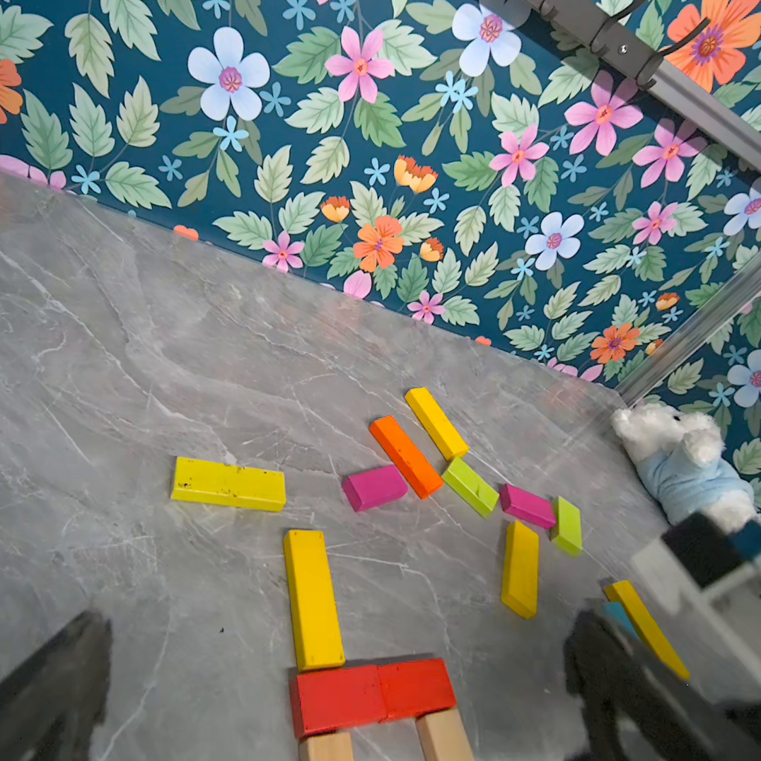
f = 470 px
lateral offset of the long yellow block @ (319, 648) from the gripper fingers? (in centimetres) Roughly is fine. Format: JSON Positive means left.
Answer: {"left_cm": 2}
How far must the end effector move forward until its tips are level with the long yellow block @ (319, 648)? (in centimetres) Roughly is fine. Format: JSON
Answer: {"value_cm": 14}
